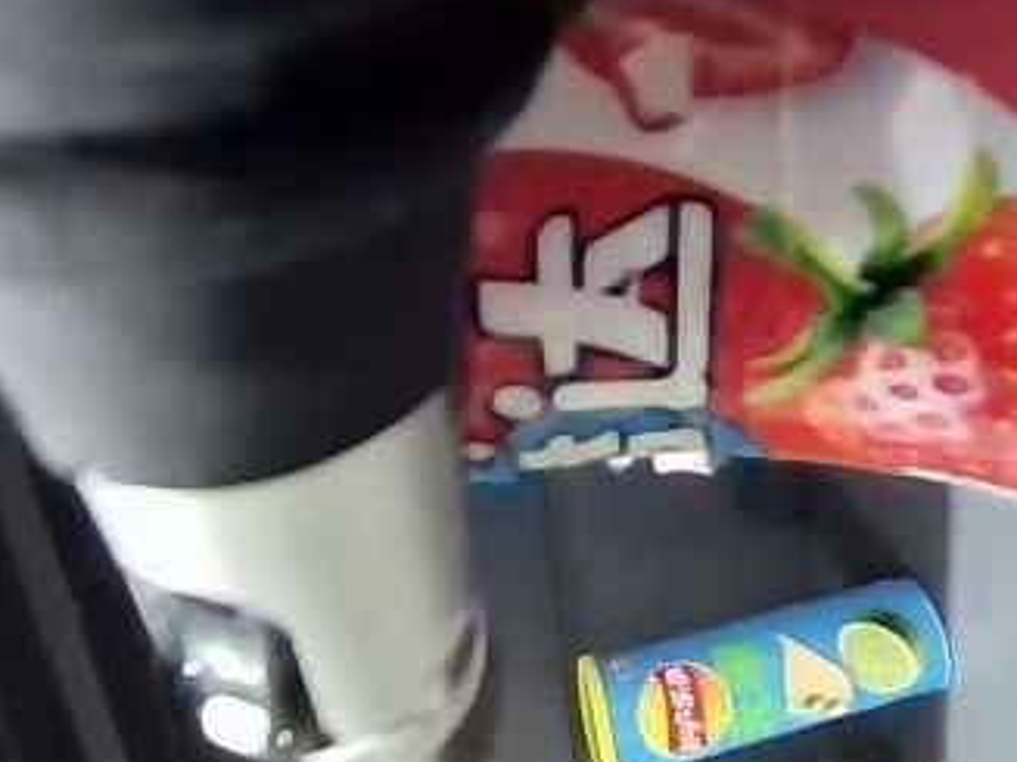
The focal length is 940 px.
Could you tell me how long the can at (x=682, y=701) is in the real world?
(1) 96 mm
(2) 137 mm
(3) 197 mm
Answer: (3) 197 mm
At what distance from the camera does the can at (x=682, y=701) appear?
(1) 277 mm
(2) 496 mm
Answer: (2) 496 mm
